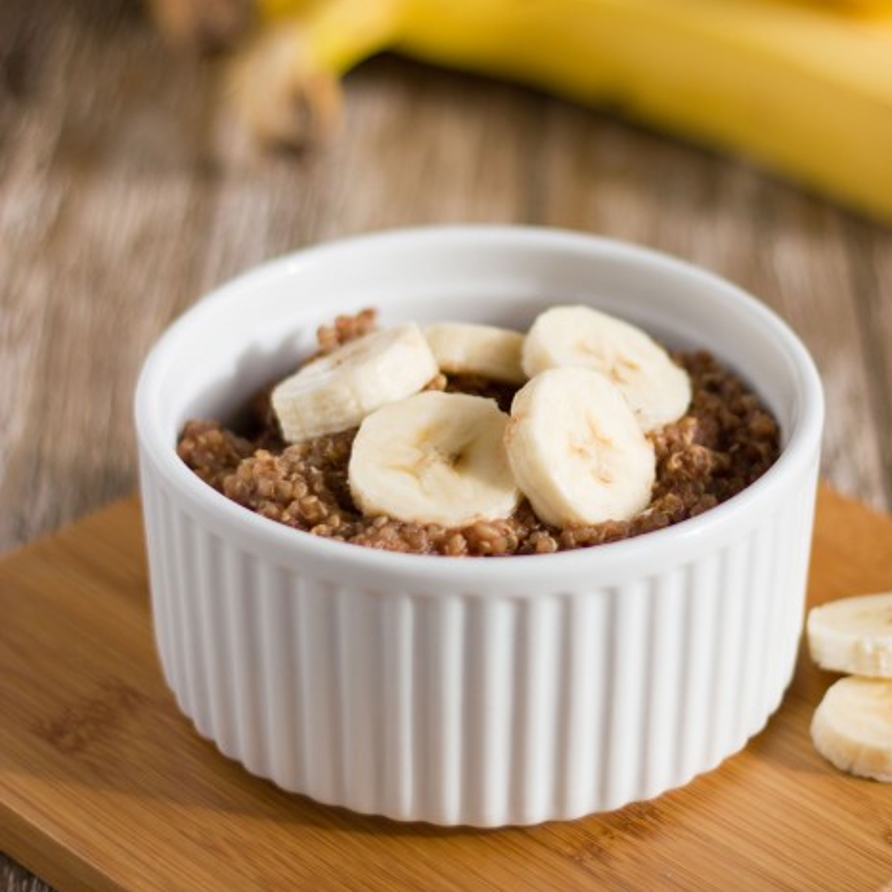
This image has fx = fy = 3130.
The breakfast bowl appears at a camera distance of 0.425 m.
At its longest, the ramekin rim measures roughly 0.094 m.
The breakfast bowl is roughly 0.092 m across.
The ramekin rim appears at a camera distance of 0.421 m.
